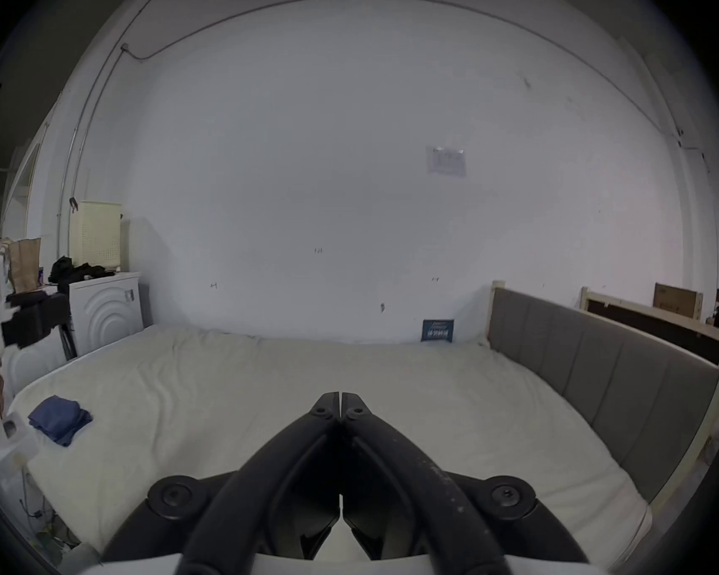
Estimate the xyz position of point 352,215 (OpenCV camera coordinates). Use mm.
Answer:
(-32, -367, 1185)

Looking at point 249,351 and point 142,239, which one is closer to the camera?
point 249,351

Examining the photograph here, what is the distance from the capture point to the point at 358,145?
112.8cm

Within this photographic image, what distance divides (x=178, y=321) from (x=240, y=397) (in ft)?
3.59

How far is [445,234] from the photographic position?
1186 mm

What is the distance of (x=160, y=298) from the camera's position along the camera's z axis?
1272 millimetres

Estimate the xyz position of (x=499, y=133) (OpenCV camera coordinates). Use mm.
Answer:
(851, -918, 1084)

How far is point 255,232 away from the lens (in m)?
1.21

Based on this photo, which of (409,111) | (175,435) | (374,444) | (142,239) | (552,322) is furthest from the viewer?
(142,239)

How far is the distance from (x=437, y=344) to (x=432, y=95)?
1399 mm

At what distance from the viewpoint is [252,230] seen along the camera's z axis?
3.949 ft

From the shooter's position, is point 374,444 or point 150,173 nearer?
point 374,444

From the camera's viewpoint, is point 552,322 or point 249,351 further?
point 249,351

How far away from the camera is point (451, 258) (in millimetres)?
1201

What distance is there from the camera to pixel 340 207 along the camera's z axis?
118.0 cm

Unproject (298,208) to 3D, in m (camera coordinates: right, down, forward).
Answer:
(-0.314, -0.415, 1.184)

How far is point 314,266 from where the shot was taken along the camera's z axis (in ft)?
4.02

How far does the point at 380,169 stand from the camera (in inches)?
45.13

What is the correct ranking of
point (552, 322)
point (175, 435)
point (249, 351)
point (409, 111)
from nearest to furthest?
1. point (175, 435)
2. point (552, 322)
3. point (249, 351)
4. point (409, 111)

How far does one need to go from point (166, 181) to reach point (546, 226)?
2479 millimetres

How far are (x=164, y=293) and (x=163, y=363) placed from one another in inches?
32.61

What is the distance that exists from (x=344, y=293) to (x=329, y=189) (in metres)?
0.55

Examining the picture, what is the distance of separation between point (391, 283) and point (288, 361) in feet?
2.11
